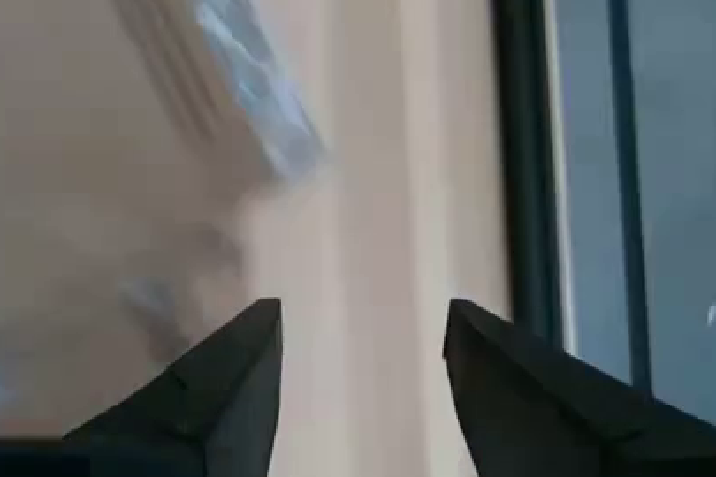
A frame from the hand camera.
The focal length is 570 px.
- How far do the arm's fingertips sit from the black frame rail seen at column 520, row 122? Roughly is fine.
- 9 in
